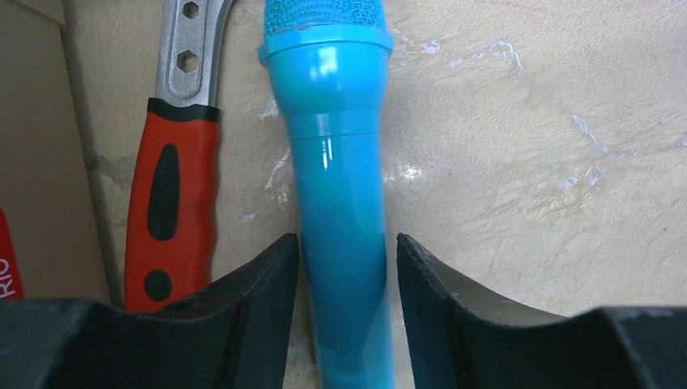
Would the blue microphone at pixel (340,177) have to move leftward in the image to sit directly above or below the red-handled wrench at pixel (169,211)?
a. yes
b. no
a

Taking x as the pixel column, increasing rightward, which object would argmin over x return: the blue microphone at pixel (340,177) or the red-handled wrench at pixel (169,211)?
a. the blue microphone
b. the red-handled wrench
b

